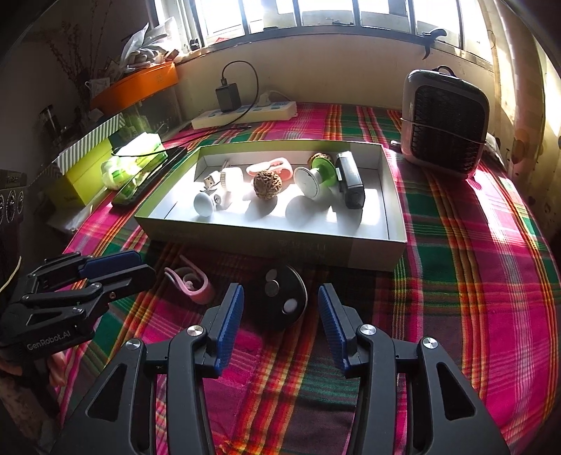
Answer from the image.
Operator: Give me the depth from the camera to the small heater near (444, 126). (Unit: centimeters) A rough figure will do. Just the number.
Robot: 17
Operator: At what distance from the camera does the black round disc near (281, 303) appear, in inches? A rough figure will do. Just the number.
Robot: 5
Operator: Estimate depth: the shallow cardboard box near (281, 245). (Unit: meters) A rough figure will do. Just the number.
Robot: 0.15
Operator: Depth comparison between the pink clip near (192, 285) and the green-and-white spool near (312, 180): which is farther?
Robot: green-and-white spool
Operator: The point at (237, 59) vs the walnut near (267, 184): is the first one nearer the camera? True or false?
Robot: False.
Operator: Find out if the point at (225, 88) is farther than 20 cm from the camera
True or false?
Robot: True.
